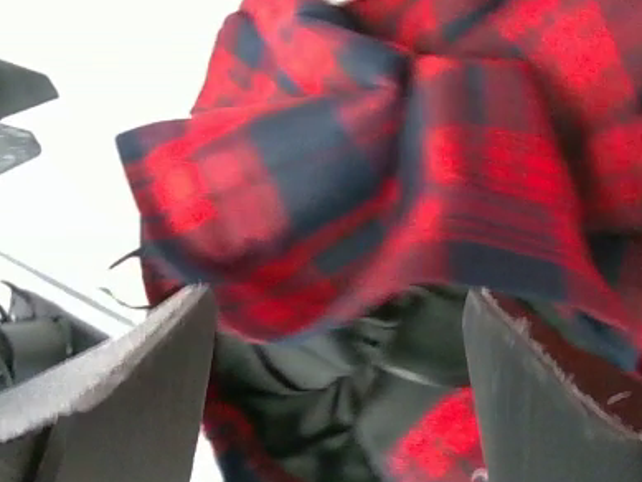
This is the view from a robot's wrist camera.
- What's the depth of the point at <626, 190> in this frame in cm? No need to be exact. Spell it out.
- Twenty-seven centimetres
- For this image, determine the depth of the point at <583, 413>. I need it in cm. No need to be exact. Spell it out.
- Nine centimetres
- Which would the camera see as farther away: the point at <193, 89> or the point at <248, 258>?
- The point at <193, 89>
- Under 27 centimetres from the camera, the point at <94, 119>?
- No
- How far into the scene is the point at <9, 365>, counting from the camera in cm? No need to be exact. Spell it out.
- Fifty-six centimetres
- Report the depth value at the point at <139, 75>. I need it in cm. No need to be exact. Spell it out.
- Fifty-six centimetres
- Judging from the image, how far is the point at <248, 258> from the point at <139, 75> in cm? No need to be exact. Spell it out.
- Thirty-two centimetres
